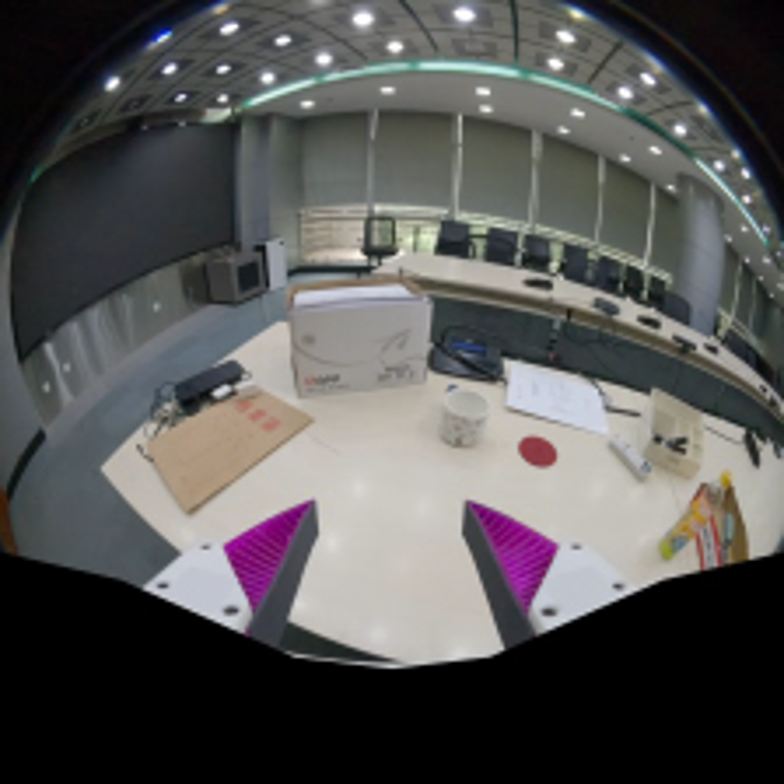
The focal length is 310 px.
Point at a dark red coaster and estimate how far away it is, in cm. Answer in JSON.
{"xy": [540, 453], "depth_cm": 58.0}
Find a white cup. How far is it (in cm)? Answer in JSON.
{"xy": [463, 418], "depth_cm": 55.4}
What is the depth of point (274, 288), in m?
3.883
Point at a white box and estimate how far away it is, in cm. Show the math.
Pixel: (348, 337)
Edges: (290, 341), (430, 331)
Span in the image = √((430 − 290)² + (341 − 331)²) = 140 px
True span ≈ 31.2 cm
Depth = focal length × true span ÷ span in the image = 310 × 31.2 ÷ 140 = 69.1 cm
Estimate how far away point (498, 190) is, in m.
4.068
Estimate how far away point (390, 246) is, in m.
4.587
